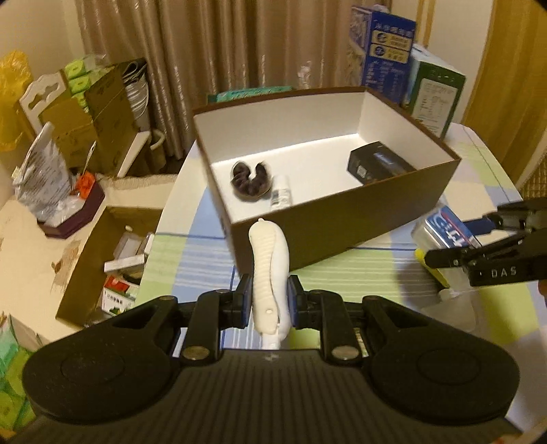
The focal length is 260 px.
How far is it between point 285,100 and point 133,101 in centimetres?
108.9

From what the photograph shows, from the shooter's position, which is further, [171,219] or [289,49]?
[289,49]

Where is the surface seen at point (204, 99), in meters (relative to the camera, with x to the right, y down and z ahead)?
(-0.406, -0.716, 1.394)

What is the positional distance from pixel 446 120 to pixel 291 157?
363 millimetres

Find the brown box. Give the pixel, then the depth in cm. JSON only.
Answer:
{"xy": [342, 232], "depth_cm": 28.4}

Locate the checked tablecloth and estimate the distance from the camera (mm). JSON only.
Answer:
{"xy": [359, 273], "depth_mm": 305}

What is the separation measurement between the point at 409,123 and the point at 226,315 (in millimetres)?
409

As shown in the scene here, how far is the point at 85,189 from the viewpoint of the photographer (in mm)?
713

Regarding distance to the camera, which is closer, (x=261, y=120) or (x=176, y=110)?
(x=261, y=120)

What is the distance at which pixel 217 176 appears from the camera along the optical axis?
413mm

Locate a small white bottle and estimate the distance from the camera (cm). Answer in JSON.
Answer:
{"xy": [281, 191], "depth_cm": 35.6}

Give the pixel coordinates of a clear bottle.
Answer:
(451, 304)

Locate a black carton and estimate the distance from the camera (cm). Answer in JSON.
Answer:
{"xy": [378, 166], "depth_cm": 36.9}

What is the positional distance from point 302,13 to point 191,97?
0.811 meters

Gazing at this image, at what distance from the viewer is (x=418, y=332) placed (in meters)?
0.062

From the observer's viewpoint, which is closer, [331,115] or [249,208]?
[249,208]

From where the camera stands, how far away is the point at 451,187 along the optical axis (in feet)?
1.345

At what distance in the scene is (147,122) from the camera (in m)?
1.275

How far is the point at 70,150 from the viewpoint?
0.754 meters

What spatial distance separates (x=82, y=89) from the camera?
0.820 meters

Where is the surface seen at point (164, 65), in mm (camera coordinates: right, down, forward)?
(-606, -865, 1169)

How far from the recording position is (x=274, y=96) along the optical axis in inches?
14.92

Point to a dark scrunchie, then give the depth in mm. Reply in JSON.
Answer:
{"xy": [251, 181], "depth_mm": 361}
